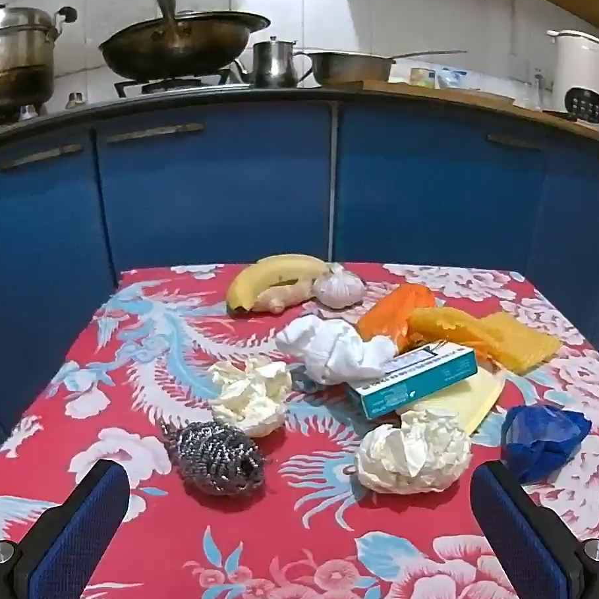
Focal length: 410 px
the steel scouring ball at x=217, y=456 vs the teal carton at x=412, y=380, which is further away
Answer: The teal carton.
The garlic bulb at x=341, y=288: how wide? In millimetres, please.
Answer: 46 mm.
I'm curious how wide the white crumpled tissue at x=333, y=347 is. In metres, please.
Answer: 0.048 m.
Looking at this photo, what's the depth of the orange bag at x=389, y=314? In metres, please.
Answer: 0.363 m.
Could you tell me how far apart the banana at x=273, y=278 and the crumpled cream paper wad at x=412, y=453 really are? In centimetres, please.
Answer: 30.0 cm.
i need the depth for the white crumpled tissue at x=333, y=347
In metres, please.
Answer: 0.282 m.
